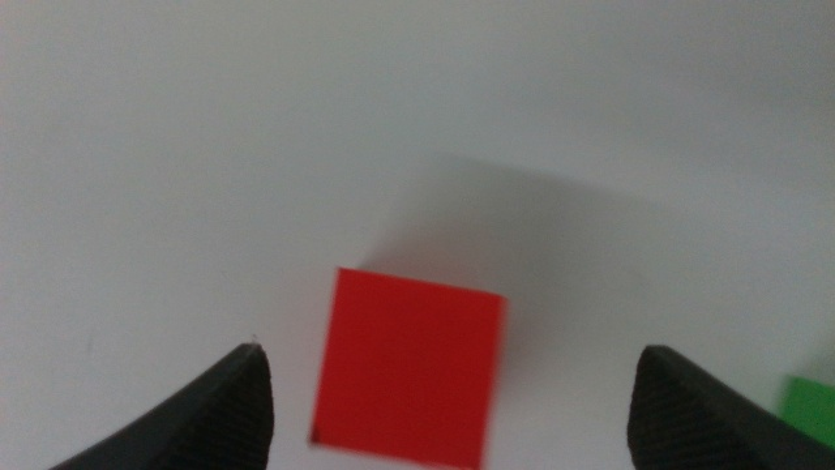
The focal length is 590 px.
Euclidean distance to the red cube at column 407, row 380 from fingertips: 4.2 cm
